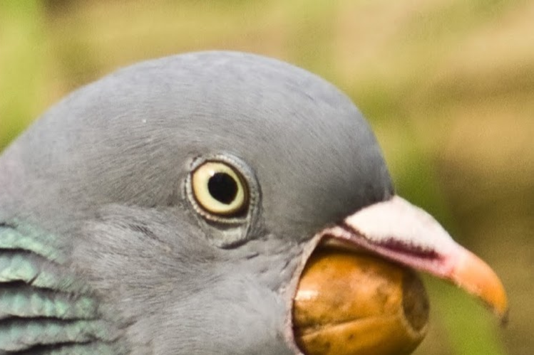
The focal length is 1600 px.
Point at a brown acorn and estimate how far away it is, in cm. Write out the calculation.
Position in the image: (357, 315)
Edges: (293, 311), (427, 319)
Span in the image = √((427 - 293)² + (319 - 311)²) = 134 px
Actual span ≈ 1.7 cm
Distance from the camera = focal length · actual span / span in the image = 1600 · 1.7 / 134 = 20.3 cm
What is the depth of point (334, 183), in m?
0.201
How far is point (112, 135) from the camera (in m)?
0.206
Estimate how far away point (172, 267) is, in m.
0.205
